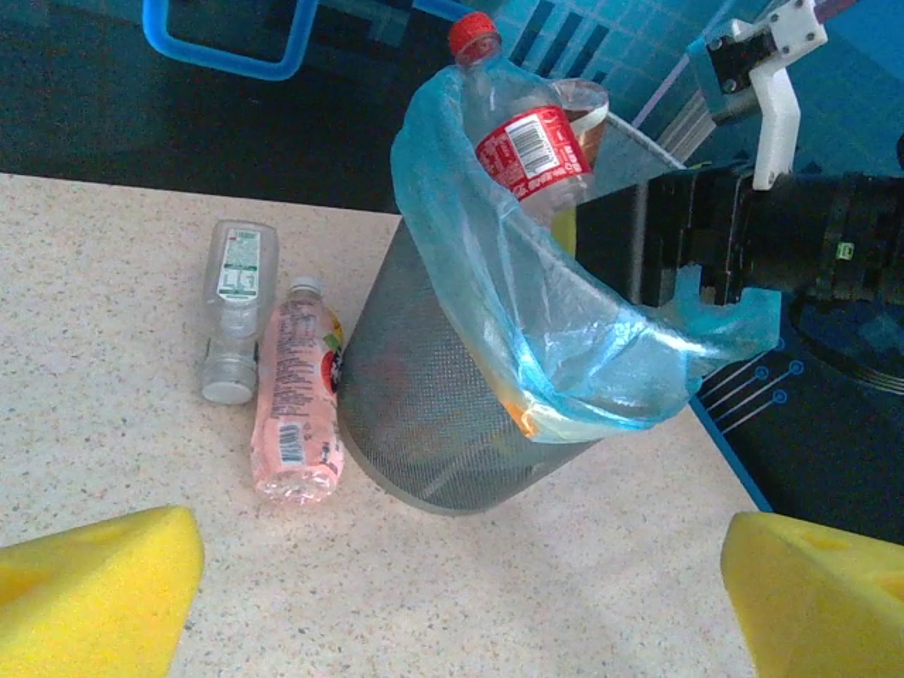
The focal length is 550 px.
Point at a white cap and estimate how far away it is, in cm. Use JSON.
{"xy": [228, 384], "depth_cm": 42.6}
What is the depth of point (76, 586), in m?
0.066
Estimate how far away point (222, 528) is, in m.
0.390
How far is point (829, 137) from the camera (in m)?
0.645
